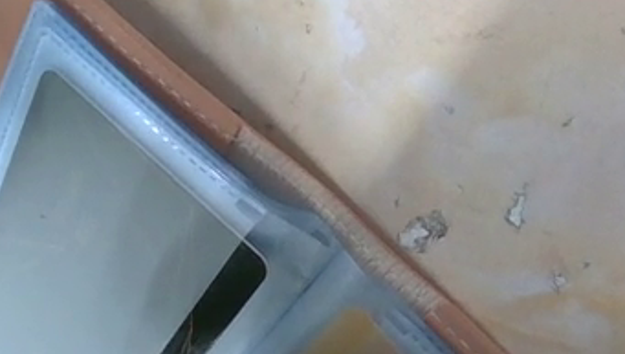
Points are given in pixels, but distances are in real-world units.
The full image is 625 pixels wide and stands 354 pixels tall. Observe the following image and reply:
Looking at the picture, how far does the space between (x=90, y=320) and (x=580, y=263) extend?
0.097 m

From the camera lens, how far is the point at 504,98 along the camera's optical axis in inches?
4.68

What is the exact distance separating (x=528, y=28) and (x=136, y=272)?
8.2 cm

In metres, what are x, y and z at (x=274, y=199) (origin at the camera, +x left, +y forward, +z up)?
(0.007, 0.138, -0.004)

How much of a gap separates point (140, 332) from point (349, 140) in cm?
6.0

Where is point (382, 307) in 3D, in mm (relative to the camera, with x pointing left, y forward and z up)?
(-11, 133, -22)

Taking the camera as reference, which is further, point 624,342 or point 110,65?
point 110,65

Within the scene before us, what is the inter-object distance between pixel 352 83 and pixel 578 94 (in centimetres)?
3.3

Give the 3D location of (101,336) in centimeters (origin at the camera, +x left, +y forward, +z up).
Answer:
(4.5, 16.2, -3.4)

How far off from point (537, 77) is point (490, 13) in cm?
1.1

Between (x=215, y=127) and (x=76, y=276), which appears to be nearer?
(x=215, y=127)

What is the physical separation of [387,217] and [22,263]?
86 mm

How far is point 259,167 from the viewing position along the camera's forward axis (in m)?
0.138

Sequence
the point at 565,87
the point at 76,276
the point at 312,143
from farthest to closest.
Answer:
1. the point at 76,276
2. the point at 312,143
3. the point at 565,87

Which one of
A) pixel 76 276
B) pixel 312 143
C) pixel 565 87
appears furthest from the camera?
pixel 76 276

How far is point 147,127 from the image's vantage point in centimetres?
14.4

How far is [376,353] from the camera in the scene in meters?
0.135

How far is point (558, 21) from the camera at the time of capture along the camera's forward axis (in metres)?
0.113

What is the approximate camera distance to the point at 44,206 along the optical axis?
16.2 cm

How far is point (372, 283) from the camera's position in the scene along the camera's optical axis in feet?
0.439

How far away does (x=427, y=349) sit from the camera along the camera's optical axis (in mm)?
131

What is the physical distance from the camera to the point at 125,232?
15.2cm

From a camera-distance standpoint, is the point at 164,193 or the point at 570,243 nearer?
the point at 570,243
